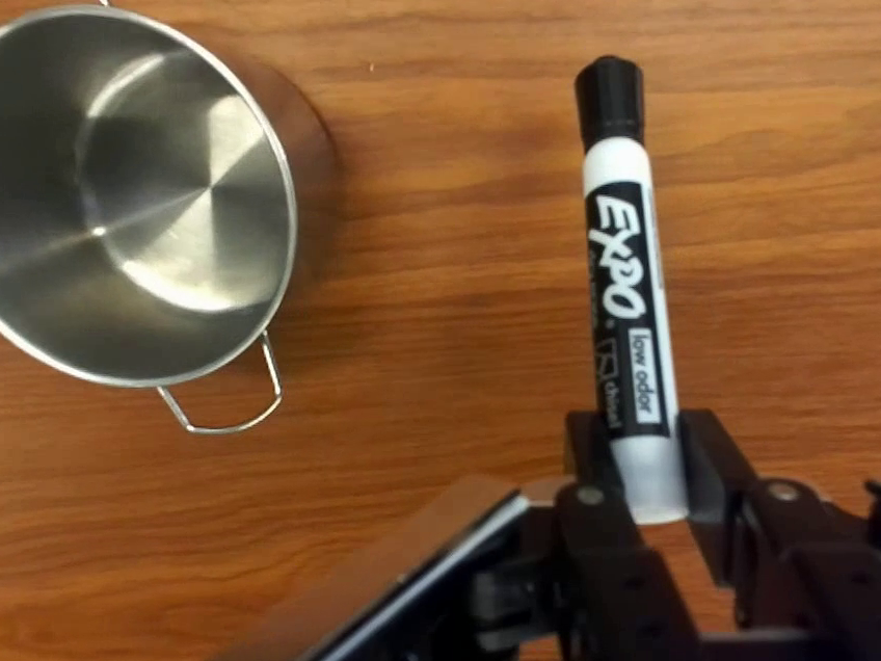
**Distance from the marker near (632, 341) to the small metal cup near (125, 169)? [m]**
0.192 metres

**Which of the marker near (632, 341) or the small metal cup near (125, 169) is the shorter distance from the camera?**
the marker

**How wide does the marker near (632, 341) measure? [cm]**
1.6 centimetres

